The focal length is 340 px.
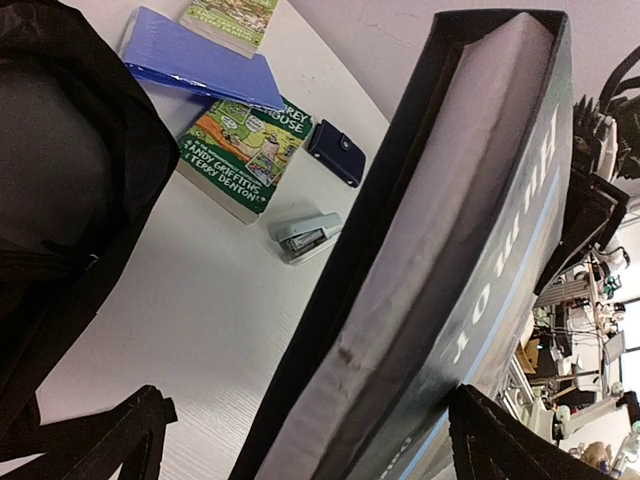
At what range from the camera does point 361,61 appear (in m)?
0.680

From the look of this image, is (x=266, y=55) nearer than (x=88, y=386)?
No

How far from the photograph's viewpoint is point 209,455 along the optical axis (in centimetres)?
29.2

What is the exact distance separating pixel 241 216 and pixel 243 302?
3.96 inches

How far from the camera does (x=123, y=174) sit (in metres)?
0.306

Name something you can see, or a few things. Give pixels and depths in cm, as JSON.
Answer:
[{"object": "grey stapler", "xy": [305, 235], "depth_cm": 43.6}, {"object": "green comic book", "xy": [246, 149], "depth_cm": 41.1}]

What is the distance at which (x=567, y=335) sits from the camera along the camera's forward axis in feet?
8.818

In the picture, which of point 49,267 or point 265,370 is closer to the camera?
point 49,267

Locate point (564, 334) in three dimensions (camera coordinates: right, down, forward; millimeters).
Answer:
(2595, 1030, 2722)

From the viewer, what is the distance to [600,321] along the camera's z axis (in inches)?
77.24

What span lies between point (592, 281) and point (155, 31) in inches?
129.35

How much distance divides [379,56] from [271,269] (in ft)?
1.724

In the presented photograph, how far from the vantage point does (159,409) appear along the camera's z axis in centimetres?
8.5

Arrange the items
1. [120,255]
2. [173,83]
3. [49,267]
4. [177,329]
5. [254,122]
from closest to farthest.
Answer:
[49,267] → [120,255] → [177,329] → [173,83] → [254,122]

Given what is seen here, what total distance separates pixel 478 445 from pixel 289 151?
42.0 centimetres

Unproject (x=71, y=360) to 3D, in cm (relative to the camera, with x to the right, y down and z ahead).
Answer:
(-21.9, 11.5, 24.3)

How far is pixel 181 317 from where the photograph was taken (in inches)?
12.85

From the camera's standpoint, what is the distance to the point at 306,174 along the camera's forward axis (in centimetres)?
50.2
